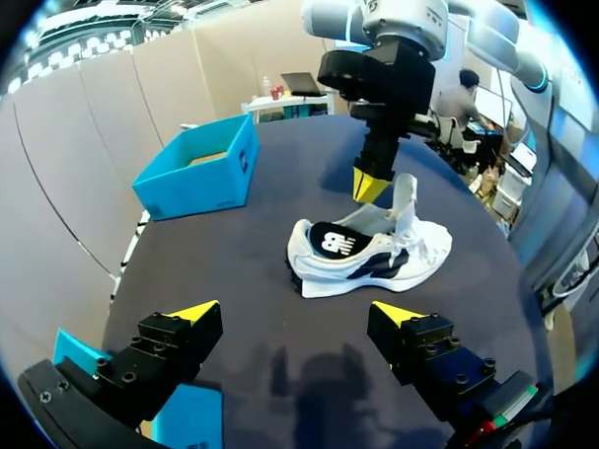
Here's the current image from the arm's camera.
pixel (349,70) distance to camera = 5.2 inches.
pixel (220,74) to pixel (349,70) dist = 105.3 inches.
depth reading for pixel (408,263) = 11.1 inches.
